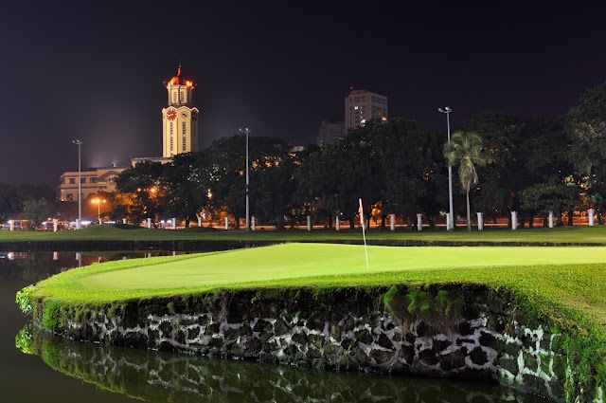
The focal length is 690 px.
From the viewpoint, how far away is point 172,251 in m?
52.9

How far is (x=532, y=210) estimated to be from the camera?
71.7 metres

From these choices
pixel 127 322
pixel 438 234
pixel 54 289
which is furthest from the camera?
pixel 438 234

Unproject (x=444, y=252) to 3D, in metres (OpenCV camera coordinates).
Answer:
(4.62, 1.67, 22.34)

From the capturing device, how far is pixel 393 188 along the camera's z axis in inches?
2795

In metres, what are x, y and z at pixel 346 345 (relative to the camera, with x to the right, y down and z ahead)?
(0.74, 2.47, 11.75)

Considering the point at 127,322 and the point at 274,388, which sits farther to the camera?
the point at 127,322

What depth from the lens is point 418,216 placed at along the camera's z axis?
7500 centimetres

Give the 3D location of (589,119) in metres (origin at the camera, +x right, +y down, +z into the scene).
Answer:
(26.72, -7.69, 63.94)

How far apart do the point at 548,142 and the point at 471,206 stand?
11213 millimetres

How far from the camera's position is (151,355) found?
13367mm

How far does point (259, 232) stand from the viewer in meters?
75.4

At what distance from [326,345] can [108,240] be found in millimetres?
52081

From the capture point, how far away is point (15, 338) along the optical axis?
50.1 ft

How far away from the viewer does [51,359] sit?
13.2m

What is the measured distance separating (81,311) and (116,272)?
287 inches

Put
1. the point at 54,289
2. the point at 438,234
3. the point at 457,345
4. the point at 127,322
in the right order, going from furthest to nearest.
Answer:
the point at 438,234 > the point at 54,289 > the point at 127,322 > the point at 457,345

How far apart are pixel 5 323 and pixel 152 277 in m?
3.98

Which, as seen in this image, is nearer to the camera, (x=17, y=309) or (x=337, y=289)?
(x=337, y=289)

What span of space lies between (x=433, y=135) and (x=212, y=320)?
63579 mm

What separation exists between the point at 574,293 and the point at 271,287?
5226 mm

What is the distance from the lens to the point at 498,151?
71125mm

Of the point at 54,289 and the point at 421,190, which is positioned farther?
the point at 421,190
